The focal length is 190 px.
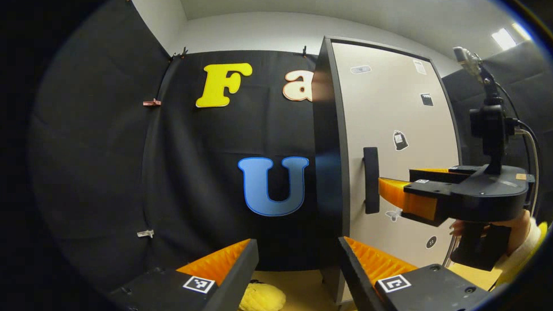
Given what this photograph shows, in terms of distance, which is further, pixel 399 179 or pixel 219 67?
pixel 219 67

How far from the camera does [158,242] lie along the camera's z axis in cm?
73.8

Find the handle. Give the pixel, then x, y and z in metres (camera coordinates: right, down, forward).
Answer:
[371,180], at (0.181, 0.055, 0.313)

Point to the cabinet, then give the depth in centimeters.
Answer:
[331,175], 44.0 centimeters

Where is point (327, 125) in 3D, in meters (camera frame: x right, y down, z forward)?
(0.137, -0.093, 0.468)

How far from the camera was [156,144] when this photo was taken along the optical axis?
2.710 ft

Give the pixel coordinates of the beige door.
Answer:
(405, 135)

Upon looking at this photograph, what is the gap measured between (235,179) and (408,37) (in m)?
2.284

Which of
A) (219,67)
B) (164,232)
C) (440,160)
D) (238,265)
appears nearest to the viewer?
(238,265)

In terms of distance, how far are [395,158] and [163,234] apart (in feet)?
3.550

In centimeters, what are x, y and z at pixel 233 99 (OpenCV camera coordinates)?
(-23.8, -33.6, 91.2)

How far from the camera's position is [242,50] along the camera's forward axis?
98.6cm

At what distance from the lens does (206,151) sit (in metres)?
0.853

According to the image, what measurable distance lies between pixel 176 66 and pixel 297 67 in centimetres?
79.1

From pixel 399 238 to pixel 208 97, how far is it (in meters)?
1.065

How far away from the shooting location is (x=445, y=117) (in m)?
0.347

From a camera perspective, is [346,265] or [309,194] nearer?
[346,265]

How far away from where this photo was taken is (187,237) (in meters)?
0.780

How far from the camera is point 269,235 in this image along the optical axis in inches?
31.81

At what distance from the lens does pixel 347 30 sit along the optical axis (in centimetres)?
115.2
